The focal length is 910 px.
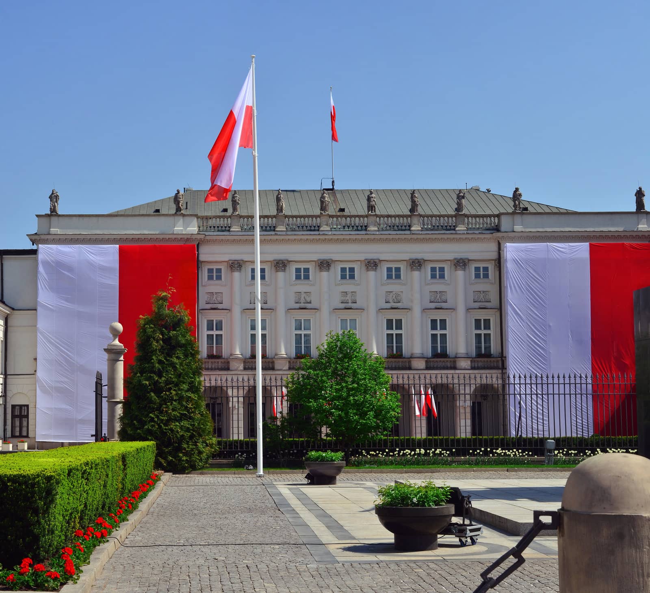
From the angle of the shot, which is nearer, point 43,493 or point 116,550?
point 43,493

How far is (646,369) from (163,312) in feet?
63.8

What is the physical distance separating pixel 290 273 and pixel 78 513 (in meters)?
45.1

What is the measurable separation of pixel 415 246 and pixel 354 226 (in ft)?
13.2

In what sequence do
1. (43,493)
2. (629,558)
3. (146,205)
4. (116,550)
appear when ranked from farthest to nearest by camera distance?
1. (146,205)
2. (116,550)
3. (43,493)
4. (629,558)

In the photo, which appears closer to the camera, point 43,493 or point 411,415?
point 43,493

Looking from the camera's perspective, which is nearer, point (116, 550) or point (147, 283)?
point (116, 550)

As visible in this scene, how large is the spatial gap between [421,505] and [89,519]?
4.42 m

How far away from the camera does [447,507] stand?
39.7 feet

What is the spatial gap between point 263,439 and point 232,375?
63.1ft

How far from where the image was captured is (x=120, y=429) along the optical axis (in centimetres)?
3008

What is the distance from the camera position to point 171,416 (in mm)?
31234

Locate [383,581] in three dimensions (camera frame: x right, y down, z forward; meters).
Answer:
(0.65, 3.17, 10.12)

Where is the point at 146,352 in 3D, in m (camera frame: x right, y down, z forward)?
(-6.32, 2.00, 32.31)

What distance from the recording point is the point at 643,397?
1745cm

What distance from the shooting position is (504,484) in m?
25.0

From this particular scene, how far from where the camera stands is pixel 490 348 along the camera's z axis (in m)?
55.9

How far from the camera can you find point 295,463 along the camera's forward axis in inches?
1362

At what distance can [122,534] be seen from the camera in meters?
13.2

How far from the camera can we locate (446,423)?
54.1 meters

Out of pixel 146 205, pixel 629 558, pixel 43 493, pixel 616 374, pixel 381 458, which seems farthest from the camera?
pixel 146 205

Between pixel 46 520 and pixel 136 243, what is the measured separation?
150 feet

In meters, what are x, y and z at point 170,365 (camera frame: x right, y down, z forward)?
(-5.46, 2.43, 32.06)
